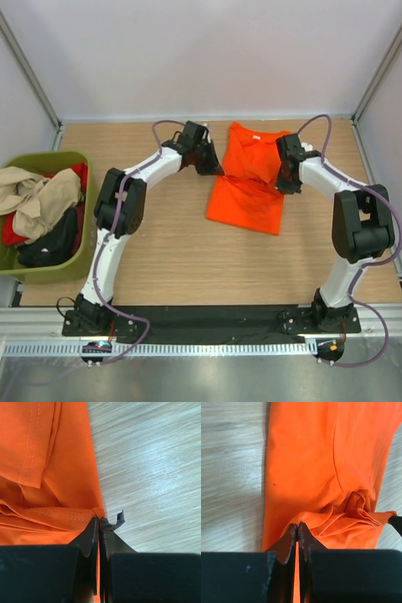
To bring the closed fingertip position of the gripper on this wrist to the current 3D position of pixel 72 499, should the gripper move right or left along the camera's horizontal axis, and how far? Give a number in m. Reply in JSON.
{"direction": "left", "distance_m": 0.028}

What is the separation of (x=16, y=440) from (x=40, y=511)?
2.73 inches

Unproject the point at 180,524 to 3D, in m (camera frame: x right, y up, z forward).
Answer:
(0.096, -0.027, 0.195)

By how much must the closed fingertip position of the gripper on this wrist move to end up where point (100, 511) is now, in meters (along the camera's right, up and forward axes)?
(0.001, 0.009, 0.011)

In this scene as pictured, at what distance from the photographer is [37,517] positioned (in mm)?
161

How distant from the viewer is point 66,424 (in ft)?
0.493

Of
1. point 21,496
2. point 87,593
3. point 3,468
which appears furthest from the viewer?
point 21,496

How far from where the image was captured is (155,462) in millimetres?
167

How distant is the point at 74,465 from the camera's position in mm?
164

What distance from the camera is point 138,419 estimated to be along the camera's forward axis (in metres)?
0.152

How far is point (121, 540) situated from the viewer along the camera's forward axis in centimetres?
9.3

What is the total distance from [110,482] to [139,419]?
66mm

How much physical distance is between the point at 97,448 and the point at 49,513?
0.265 feet

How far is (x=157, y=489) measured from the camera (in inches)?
7.04

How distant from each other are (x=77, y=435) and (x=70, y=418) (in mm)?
16

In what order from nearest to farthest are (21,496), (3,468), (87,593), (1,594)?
(1,594) → (87,593) → (3,468) → (21,496)

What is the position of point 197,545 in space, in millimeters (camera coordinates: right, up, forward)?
(124, -55, 206)

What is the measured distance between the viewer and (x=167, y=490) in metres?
0.178

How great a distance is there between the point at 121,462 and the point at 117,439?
2.2 cm

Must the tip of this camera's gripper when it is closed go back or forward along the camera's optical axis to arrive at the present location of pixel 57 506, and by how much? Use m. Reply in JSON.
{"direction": "forward", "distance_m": 0.028}

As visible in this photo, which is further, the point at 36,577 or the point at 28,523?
the point at 28,523

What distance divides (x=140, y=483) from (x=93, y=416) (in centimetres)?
8.1

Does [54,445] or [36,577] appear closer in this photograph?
[36,577]

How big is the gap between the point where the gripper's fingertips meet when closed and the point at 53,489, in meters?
0.061

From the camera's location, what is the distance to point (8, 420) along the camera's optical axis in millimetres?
143

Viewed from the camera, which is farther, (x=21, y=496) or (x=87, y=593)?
(x=21, y=496)

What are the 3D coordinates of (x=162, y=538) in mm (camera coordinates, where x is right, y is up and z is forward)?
(77, -44, 203)
